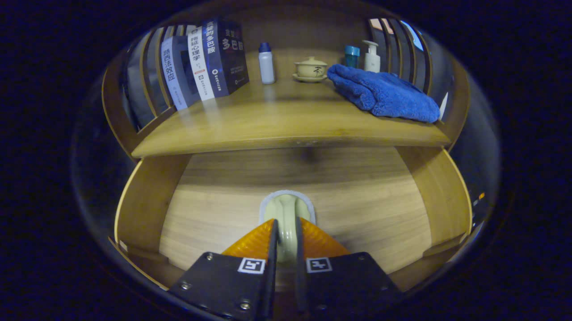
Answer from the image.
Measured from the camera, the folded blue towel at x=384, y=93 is 12.9 cm away.
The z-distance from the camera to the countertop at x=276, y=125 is 14.9 cm.
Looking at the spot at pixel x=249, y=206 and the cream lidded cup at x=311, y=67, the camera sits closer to the spot at pixel x=249, y=206.
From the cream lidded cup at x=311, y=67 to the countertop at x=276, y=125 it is 22.8 cm.
